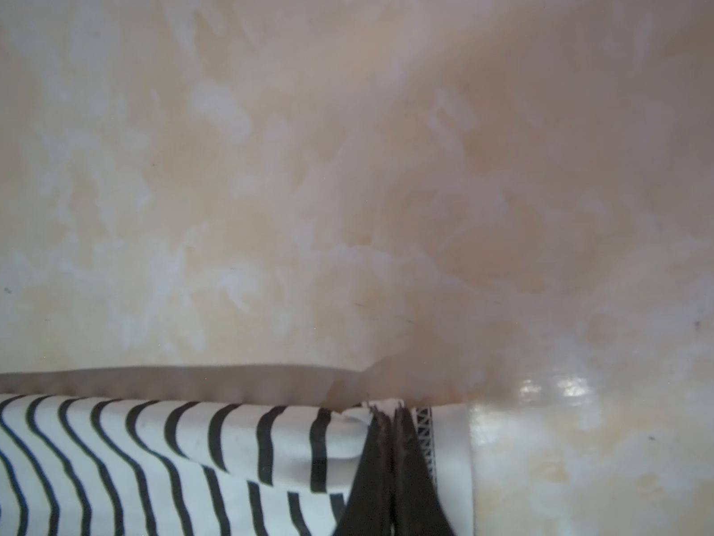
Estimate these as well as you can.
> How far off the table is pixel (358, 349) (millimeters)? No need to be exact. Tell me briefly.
Pixel (358, 349) is 0 millimeters above the table.
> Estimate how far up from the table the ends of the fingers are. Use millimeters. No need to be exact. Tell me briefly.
To bring its tips level with the table, the hand must descend 15 millimeters.
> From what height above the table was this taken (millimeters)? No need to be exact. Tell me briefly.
The camera is 99 millimeters above the table.
